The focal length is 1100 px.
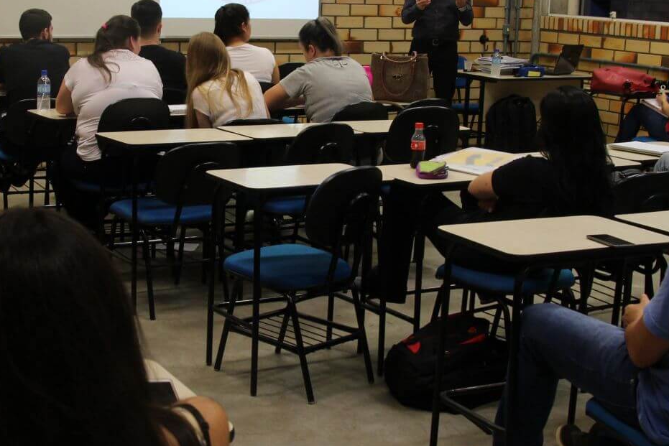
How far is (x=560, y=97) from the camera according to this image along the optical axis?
133 inches

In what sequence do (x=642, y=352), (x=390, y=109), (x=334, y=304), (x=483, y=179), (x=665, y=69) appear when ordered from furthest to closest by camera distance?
1. (x=665, y=69)
2. (x=390, y=109)
3. (x=334, y=304)
4. (x=483, y=179)
5. (x=642, y=352)

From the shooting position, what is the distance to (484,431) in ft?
11.1

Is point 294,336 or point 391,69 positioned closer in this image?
point 294,336

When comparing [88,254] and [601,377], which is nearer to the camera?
[88,254]

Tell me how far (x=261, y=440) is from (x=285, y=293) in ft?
2.15

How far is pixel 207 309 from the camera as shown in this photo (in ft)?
14.6

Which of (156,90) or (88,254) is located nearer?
(88,254)

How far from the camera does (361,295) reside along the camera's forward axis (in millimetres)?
4204

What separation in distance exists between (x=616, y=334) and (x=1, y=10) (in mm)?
5915

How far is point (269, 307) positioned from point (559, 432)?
1.68 metres

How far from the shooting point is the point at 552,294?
3685mm

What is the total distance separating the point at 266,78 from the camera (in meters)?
6.12

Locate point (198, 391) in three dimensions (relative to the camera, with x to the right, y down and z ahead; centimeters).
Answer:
(-46, 58, 374)

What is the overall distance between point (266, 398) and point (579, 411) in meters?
1.05

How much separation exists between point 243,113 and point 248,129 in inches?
10.7

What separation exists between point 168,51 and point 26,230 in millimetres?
5220

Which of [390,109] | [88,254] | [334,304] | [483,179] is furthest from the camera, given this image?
[390,109]

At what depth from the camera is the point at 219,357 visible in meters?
3.96

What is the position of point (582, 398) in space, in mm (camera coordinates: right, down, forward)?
(863, 614, 3952)

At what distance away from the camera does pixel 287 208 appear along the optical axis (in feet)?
15.3

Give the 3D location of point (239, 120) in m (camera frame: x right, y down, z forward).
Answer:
(-0.47, -0.50, 5.36)

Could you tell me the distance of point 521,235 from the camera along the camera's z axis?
123 inches
